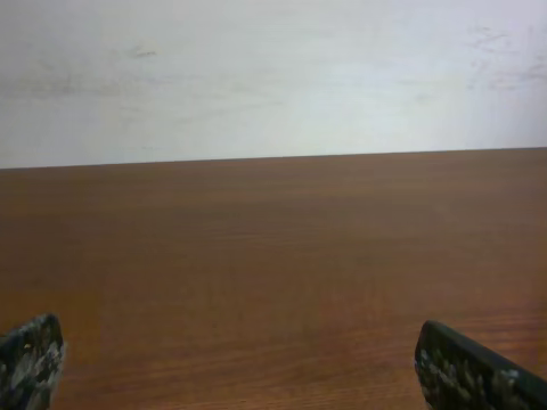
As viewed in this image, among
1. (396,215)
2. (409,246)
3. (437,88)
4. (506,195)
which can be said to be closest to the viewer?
(409,246)

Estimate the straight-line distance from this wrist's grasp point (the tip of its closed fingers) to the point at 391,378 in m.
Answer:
0.232

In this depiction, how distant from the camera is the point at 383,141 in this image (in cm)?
67.3

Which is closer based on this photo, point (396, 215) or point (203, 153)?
point (396, 215)

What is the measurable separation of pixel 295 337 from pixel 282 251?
4.72 inches

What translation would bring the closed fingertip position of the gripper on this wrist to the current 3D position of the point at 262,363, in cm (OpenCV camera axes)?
(-0.1, 8.9, 19.1)

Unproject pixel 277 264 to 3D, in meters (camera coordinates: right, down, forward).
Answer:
(0.003, 0.063, 0.391)

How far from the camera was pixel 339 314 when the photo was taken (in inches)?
13.21

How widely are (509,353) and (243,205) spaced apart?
32.0 cm

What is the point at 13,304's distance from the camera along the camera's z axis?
12.47 inches

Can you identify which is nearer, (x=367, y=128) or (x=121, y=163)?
(x=121, y=163)

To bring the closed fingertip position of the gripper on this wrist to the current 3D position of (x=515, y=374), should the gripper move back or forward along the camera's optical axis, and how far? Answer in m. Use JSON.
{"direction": "back", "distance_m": 0.024}

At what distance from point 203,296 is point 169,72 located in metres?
0.358

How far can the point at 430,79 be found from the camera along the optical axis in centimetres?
63.3

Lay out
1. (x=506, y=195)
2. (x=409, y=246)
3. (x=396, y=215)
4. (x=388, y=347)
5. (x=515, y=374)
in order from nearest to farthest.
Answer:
(x=515, y=374) → (x=388, y=347) → (x=409, y=246) → (x=396, y=215) → (x=506, y=195)

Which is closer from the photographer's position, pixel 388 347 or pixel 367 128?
pixel 388 347

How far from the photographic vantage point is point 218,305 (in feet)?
1.098

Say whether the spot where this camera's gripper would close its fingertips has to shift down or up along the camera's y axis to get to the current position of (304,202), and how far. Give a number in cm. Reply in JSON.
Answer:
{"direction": "up", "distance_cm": 3.8}

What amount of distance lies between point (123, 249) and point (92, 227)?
2.69 inches

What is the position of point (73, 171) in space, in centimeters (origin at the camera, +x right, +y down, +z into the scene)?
(-31.4, -5.3, 55.8)

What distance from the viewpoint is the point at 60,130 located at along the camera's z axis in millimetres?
549

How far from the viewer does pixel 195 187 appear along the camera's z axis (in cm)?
53.4

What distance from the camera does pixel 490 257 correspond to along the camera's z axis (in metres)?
0.424

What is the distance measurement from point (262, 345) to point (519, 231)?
0.366 meters

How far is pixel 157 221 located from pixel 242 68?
0.888 feet

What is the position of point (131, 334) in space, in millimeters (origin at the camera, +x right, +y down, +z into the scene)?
(-118, 108, 300)

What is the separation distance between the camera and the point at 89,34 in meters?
0.496
